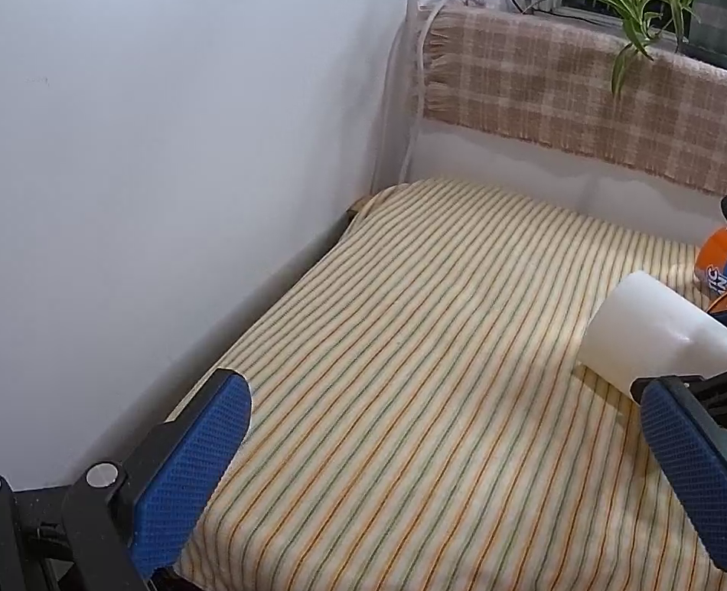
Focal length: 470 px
Of the spot at pixel 255,77 and the spot at pixel 382,186, the one farther from the camera is the spot at pixel 382,186.
The spot at pixel 226,153 appears at a camera distance of 33.1 centimetres.
Relative to the camera, the spot at pixel 92,315 is deeper than the spot at pixel 38,253 by 5.0 centimetres.
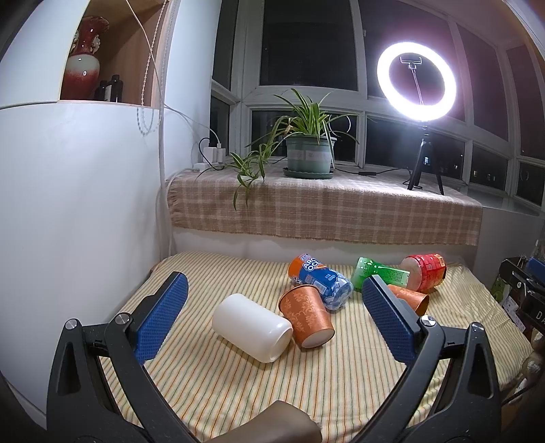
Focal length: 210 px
Of the spot at pixel 113,324 and the spot at pixel 186,171, the one farther from the camera is the spot at pixel 186,171.
The spot at pixel 435,224 appears at a camera distance of 44.0 centimetres.
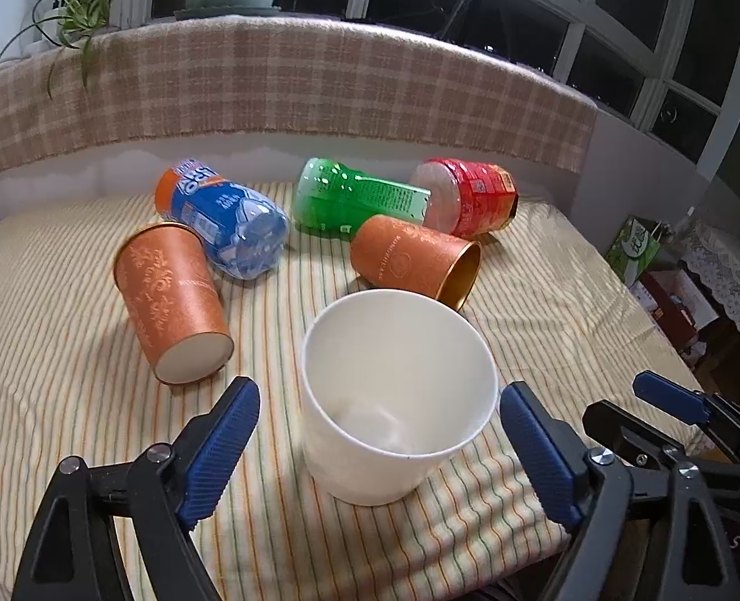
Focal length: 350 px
Of the spot at pixel 551,412 and the spot at pixel 529,397, the one farther from the camera is the spot at pixel 551,412.
The spot at pixel 266,526 appears at a camera distance of 14.6 centimetres.
